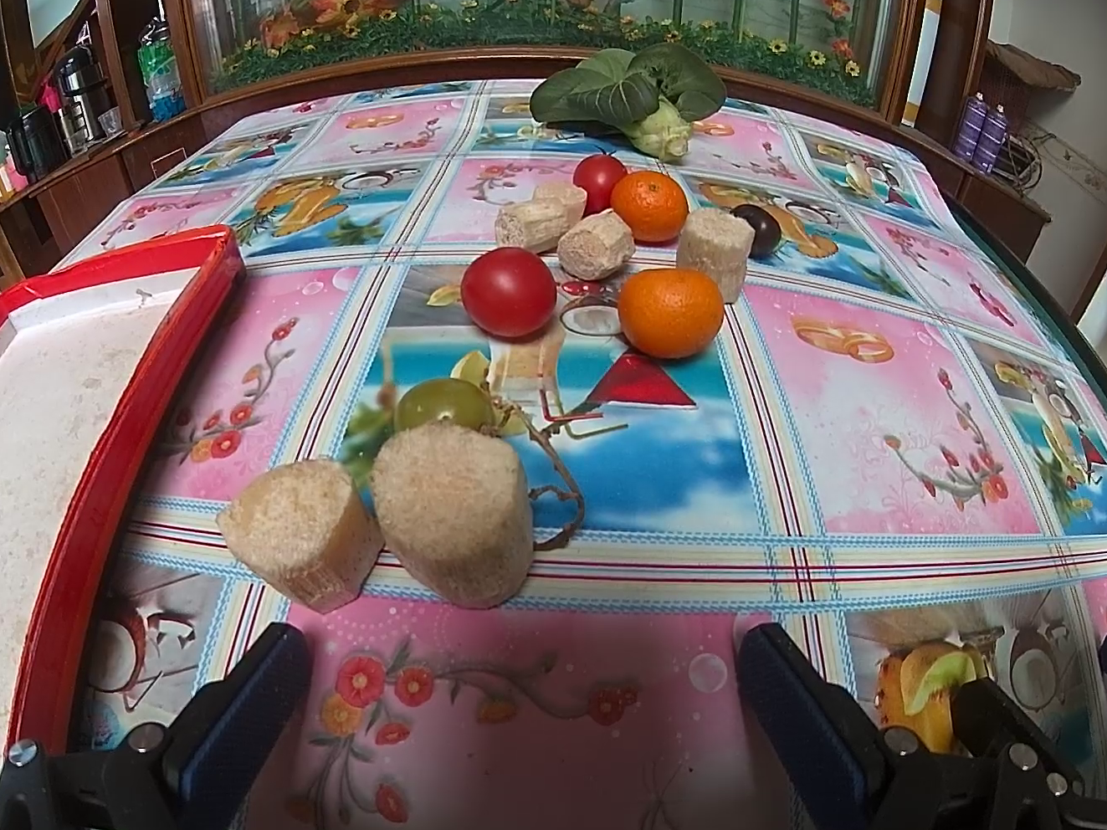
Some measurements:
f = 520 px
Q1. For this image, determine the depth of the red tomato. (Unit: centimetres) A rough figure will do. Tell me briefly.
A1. Estimated at 16 centimeters.

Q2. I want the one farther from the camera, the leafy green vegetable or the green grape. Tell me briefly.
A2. The leafy green vegetable is the more distant one.

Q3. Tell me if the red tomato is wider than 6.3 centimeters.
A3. No

